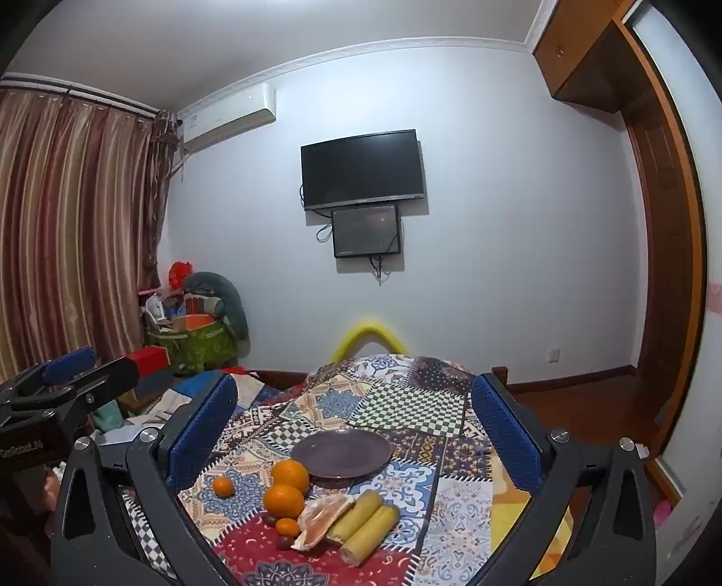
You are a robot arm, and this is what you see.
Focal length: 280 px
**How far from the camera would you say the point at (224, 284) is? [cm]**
177.8

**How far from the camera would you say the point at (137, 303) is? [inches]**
62.6

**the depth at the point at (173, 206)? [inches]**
77.1

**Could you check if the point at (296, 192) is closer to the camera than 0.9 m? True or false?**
False

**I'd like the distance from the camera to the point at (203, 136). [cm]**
169.3

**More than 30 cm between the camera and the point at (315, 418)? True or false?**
True

